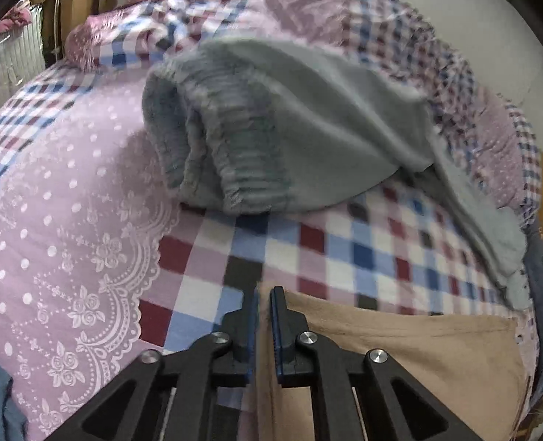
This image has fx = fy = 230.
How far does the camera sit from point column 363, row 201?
24.7 cm or so.
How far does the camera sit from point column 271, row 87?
14.1 cm or so.
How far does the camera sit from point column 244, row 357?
6.7 cm or so.
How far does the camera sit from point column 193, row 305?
12.9 cm or so.
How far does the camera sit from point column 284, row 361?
6.8 cm or so.
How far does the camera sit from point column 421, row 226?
26.3 cm or so.
